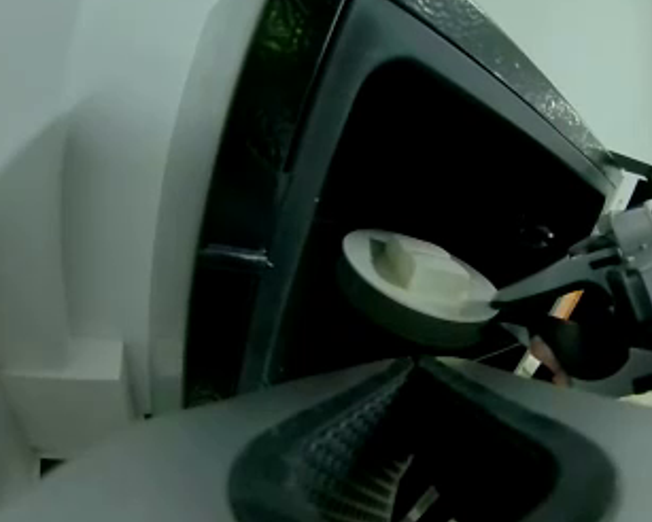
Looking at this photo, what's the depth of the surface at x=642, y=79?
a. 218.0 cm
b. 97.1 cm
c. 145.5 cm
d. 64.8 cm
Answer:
b. 97.1 cm
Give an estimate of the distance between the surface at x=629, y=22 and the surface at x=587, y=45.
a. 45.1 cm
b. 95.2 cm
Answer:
a. 45.1 cm
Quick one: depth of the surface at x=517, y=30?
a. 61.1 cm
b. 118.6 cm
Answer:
a. 61.1 cm
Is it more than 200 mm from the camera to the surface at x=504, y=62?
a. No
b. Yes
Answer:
a. No
